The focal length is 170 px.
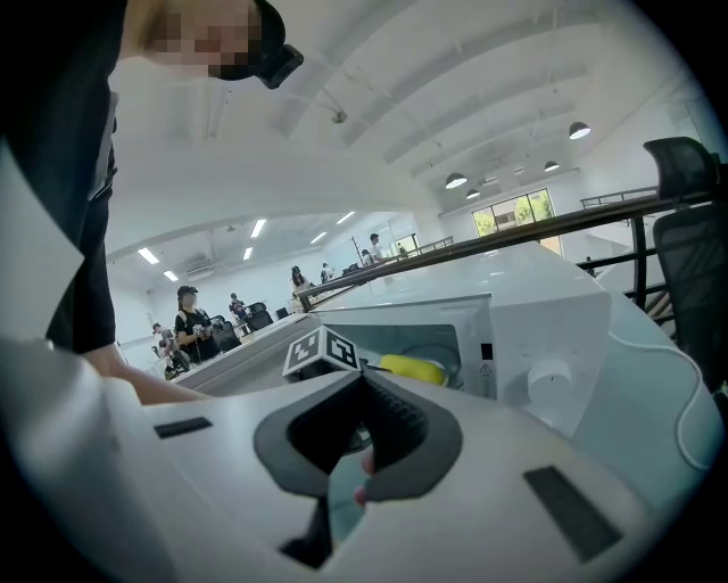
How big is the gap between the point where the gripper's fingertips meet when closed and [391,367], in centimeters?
28.7

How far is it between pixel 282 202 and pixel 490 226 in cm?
626.0

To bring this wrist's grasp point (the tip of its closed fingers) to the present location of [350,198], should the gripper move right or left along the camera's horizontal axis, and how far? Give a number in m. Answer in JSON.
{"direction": "left", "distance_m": 0.240}

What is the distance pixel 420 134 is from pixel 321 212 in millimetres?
3118

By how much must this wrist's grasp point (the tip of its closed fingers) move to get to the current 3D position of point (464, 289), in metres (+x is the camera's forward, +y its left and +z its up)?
(0.069, -0.120, 0.050)

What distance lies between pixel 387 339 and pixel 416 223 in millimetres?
5030

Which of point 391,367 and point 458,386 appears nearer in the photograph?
point 458,386

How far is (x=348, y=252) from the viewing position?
5419 mm

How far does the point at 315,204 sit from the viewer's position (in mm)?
2633

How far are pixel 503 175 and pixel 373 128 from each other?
4.356 meters

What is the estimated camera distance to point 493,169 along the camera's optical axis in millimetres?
3977

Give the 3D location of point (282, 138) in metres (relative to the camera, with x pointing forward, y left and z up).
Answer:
(2.239, 1.385, 2.548)

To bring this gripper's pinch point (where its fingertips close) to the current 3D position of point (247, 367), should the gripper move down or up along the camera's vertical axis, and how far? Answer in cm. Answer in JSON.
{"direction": "down", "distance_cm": 9.0}

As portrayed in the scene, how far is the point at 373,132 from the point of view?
288.9 centimetres

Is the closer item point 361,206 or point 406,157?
point 361,206

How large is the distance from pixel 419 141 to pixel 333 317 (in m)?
4.881

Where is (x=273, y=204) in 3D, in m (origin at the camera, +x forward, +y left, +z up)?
(2.158, 1.284, 1.178)

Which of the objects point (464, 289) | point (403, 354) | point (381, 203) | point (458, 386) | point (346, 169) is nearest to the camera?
point (464, 289)

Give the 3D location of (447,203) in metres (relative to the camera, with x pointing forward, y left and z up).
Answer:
(5.441, -3.012, 2.990)

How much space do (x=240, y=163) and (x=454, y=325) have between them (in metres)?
3.104

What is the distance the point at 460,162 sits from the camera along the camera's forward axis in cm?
432.3

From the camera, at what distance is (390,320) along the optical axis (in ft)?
0.765

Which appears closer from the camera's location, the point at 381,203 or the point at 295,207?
the point at 295,207

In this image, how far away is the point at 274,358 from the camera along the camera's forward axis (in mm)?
294

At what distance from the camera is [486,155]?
3809 mm

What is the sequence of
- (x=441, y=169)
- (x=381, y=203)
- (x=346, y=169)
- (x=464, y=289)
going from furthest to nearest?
(x=441, y=169) → (x=381, y=203) → (x=346, y=169) → (x=464, y=289)

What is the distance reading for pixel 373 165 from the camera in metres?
3.804
